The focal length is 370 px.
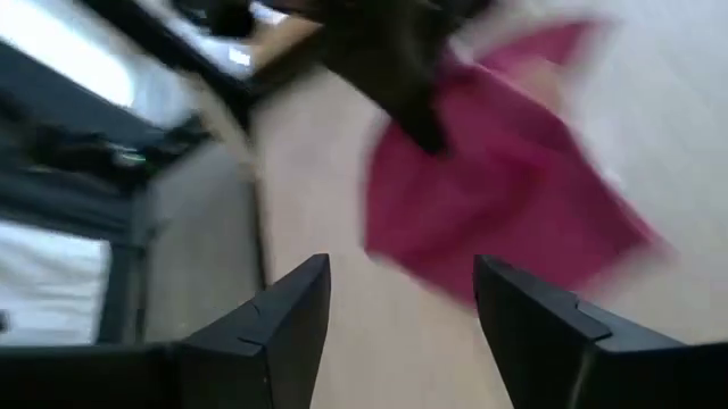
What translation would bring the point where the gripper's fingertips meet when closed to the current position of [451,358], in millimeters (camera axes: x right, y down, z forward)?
(54, 99, 174)

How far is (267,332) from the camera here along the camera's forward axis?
6.1 cm

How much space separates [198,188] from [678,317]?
1.756 ft

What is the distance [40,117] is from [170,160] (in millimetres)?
163

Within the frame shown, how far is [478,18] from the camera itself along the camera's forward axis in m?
0.379

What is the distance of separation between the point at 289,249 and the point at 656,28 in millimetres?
384

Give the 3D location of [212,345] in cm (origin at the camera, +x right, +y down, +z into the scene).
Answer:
(-2.4, 2.1, 5.6)

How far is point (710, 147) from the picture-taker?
24.9cm

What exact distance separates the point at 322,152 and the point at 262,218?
10.7 cm

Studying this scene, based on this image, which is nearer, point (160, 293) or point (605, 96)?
point (605, 96)

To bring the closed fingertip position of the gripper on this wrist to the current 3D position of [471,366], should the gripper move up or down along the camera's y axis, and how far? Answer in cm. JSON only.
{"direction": "down", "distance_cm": 10.2}

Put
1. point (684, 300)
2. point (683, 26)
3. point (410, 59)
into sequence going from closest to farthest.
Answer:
point (410, 59)
point (684, 300)
point (683, 26)

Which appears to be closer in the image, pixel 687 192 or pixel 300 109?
pixel 687 192

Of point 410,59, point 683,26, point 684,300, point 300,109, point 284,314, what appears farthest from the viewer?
point 300,109

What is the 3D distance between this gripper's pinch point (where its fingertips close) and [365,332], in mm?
235

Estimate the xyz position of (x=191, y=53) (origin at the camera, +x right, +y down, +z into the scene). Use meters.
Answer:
(-0.215, -0.186, 0.447)

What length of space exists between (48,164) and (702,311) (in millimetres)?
703

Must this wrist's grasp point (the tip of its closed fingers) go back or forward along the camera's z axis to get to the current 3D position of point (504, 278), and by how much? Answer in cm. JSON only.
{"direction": "back", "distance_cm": 2.3}

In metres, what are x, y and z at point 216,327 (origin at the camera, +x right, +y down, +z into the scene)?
(-0.026, 0.021, 0.063)

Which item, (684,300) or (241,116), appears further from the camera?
(241,116)

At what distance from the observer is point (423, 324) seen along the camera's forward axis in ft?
0.992

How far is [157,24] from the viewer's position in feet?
1.333

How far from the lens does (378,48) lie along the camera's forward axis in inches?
6.76

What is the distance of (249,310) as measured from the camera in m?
0.069

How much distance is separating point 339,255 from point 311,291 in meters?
0.289

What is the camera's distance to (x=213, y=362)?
42 mm

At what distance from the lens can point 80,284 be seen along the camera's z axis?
1613 mm
